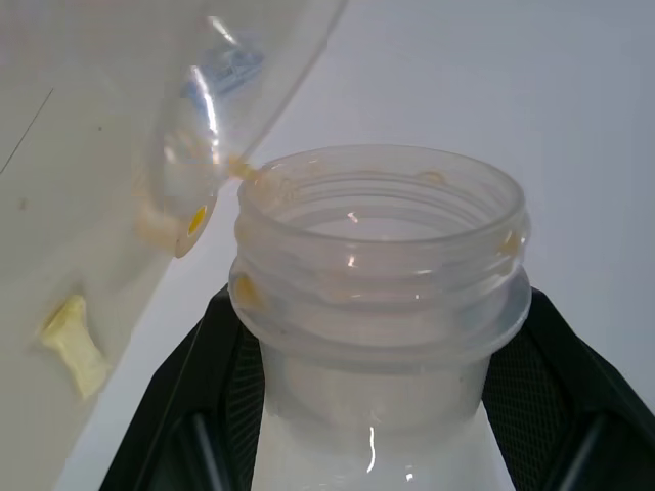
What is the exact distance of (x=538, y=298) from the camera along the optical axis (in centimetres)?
7.3

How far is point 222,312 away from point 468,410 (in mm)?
54

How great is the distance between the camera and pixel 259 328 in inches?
2.72

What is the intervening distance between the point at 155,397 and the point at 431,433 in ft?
0.18

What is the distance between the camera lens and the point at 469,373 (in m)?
0.07

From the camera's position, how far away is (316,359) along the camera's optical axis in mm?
66

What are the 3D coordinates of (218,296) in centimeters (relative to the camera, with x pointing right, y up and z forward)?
(-1.9, -1.0, 7.4)

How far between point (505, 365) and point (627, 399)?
0.02m

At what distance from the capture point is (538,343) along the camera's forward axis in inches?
2.65

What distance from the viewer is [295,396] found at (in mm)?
76

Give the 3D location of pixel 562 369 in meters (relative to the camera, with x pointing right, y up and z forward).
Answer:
(0.039, -0.020, 0.064)

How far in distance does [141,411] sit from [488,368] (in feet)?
0.20

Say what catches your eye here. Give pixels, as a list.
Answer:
- pale yellow scrap (77, 343)

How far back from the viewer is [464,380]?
2.91 inches

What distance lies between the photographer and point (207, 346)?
0.214 ft
